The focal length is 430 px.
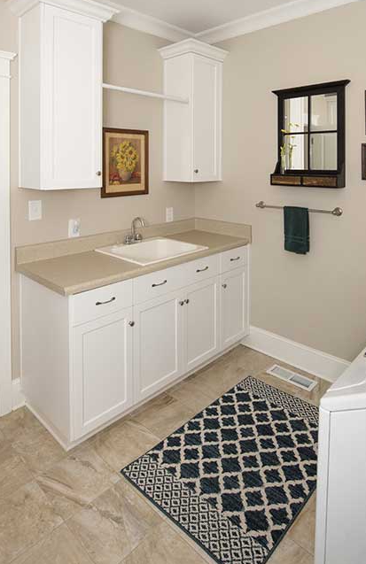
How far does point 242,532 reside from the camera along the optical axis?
185 centimetres

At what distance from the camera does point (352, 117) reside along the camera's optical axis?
265cm

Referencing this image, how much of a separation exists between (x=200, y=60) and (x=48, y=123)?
143 centimetres

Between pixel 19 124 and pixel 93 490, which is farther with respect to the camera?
pixel 19 124

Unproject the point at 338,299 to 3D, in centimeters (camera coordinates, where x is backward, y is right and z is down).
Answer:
(-295, 108, 12)

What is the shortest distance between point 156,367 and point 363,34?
2417 millimetres

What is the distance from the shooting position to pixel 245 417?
2643mm

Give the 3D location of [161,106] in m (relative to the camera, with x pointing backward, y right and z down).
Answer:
(-3.28, -0.16, -1.36)

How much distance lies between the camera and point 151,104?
320cm

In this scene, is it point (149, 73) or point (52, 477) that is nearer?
point (52, 477)

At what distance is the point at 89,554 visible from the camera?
1749 millimetres

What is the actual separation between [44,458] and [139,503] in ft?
2.00

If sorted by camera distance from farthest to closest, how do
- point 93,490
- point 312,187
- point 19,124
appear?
point 312,187 > point 19,124 > point 93,490

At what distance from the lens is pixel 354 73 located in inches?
103

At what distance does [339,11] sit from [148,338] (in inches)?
93.3

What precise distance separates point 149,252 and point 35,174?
1.09m

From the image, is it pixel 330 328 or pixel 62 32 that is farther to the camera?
pixel 330 328

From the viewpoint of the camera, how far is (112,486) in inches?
82.8

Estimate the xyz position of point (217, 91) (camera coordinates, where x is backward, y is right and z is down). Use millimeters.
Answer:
(-3320, 273, -1503)

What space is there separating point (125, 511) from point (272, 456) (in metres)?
0.83

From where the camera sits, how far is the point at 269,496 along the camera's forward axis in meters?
2.04

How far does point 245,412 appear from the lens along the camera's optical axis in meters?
2.70

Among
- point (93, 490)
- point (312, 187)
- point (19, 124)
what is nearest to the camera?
point (93, 490)
